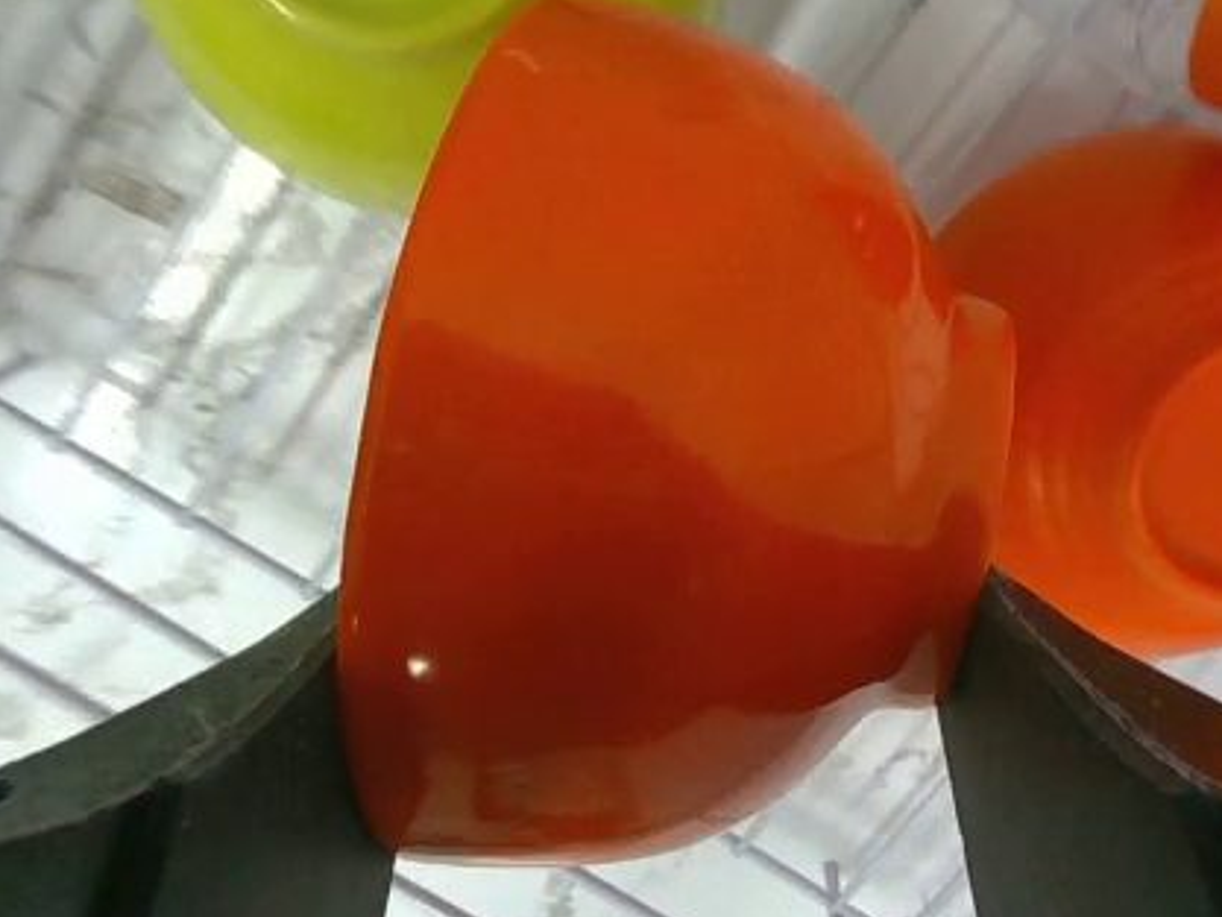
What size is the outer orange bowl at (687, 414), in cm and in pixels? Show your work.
Actual size ≈ 8.2 cm
Edge pixels: (611, 857), (753, 58)
Size in pixels = √((753 - 611)² + (857 - 58)²) = 812 px
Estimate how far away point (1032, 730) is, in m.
0.10
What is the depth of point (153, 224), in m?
0.25
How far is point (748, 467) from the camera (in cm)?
10.3
